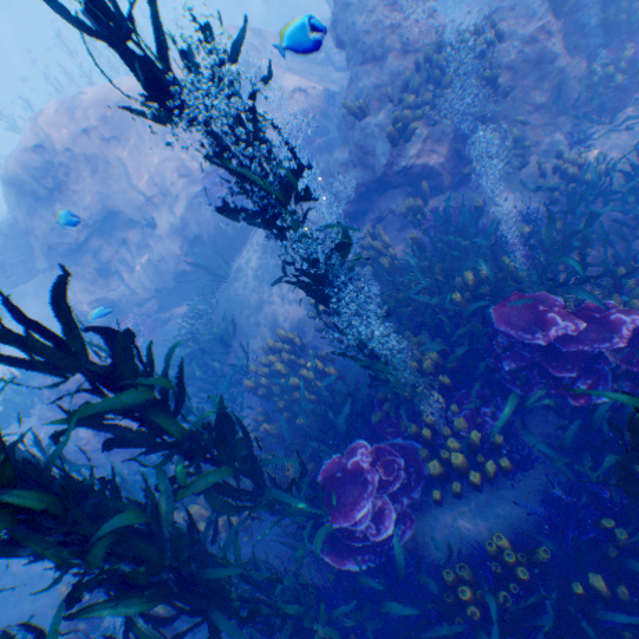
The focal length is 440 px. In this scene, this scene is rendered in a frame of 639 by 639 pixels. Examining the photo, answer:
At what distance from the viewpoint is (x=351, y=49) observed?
906 centimetres

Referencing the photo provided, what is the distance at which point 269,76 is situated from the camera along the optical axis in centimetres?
332

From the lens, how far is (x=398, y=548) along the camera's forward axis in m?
5.79

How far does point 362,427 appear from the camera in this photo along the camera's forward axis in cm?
742

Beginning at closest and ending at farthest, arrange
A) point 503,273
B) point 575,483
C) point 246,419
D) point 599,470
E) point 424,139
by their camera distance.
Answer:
point 599,470 < point 575,483 < point 503,273 < point 424,139 < point 246,419

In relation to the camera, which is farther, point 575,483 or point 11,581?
point 11,581

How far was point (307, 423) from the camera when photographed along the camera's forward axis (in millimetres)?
7689

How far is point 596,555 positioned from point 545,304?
9.44ft

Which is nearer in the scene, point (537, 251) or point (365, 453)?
point (365, 453)

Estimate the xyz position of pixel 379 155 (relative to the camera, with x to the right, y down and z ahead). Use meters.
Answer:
(1.14, -3.21, 8.47)

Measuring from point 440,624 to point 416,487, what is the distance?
4.87 feet

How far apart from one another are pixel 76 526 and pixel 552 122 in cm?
1001

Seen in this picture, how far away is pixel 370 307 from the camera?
8636 millimetres

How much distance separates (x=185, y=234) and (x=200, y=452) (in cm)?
1009

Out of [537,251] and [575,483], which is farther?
[537,251]

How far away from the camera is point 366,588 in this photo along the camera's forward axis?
19.9ft

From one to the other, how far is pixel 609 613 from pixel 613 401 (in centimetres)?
223

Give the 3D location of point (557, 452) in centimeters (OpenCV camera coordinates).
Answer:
(307, 169, 607)

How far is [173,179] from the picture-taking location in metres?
13.3

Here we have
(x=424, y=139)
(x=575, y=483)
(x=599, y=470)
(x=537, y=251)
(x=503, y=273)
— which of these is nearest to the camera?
(x=599, y=470)

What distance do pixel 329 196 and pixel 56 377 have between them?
304 inches

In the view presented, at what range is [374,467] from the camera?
635 cm

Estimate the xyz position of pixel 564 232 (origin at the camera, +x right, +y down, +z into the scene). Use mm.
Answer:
(3924, -1438, 7250)
